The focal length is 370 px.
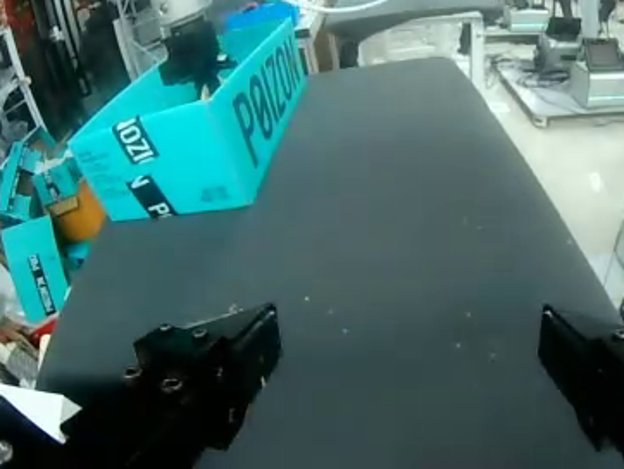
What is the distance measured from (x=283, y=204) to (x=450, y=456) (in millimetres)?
364

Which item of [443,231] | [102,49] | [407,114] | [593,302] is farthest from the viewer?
[102,49]

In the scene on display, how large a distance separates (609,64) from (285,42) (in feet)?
6.107

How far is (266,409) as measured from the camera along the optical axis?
0.297m

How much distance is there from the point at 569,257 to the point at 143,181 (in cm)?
54.0

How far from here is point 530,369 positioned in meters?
0.252

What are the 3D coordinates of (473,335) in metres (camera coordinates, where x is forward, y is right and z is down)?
(0.293, 0.137, 0.094)

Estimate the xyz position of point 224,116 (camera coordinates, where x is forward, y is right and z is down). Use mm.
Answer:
(421, -111, -137)

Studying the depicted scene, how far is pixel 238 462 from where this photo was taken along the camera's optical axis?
0.868ft

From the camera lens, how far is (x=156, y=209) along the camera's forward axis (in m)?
0.515

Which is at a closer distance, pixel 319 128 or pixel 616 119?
pixel 319 128

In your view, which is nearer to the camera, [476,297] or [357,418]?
[357,418]

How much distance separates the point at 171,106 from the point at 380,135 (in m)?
0.467

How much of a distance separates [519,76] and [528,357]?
7.496ft

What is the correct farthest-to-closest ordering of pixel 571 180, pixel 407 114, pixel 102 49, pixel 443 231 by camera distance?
pixel 102 49 → pixel 571 180 → pixel 407 114 → pixel 443 231

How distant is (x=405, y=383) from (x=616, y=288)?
103.1cm

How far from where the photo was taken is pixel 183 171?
0.450 m

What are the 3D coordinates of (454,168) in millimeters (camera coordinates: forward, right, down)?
(465, 193, -89)

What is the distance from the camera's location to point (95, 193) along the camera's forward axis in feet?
1.676

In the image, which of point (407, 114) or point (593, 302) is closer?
point (593, 302)

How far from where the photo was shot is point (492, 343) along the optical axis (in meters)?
0.282

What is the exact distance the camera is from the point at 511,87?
1.854 metres

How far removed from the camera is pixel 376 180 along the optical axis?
1.583ft
